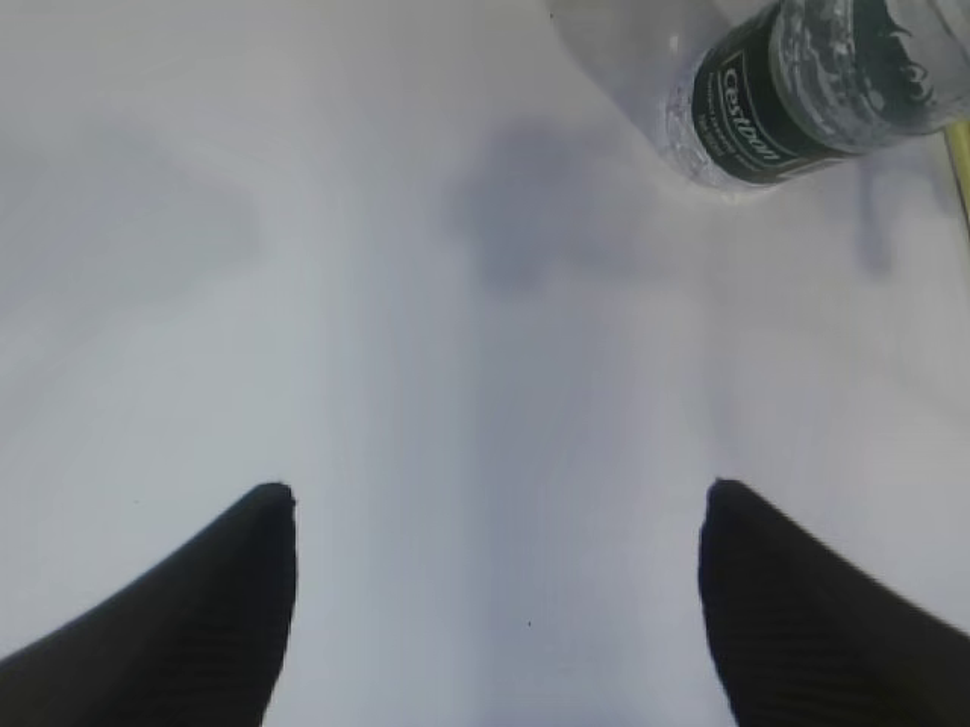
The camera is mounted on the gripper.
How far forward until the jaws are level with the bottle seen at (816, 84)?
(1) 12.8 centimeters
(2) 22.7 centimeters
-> 1
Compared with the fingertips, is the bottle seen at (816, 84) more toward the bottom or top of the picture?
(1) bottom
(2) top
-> 2
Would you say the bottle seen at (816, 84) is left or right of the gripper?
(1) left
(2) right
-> 2
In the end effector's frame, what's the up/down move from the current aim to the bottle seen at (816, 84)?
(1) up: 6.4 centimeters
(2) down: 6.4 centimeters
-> 1
